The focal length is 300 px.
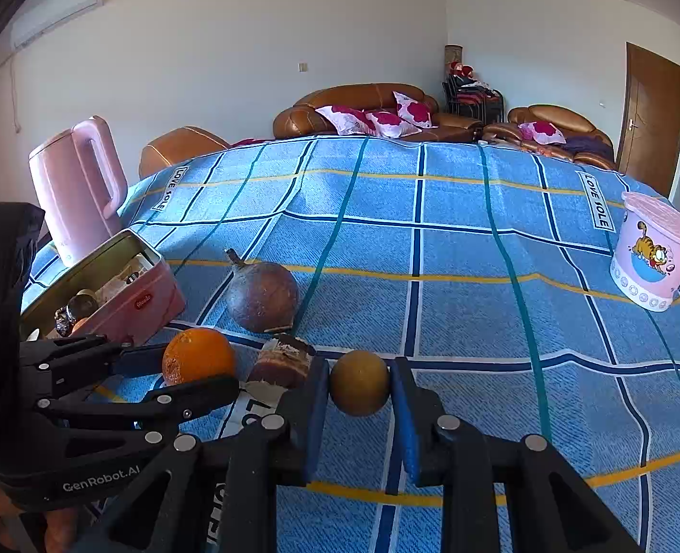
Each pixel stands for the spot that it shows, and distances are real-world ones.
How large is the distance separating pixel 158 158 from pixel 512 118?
140.68 inches

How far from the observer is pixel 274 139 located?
236.6 cm

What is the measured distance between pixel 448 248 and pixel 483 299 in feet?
0.216

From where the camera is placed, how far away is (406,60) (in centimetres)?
283.0

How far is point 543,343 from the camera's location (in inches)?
5.84

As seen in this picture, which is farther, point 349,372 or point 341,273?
point 341,273

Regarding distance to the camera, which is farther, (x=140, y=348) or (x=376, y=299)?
(x=376, y=299)

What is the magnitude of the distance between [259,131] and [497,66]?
10.550 feet

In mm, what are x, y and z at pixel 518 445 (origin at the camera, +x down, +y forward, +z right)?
(47, 61, 49)

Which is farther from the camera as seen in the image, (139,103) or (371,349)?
(139,103)

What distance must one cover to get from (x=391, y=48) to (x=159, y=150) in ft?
9.777

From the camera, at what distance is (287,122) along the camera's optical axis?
2177mm

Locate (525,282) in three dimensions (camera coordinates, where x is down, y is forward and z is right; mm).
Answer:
(3, 193, 141)

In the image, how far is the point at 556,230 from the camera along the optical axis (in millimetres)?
253

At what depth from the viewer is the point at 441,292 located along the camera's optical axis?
20.2cm

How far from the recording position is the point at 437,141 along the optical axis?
2.346 meters

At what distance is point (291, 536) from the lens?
0.298 ft
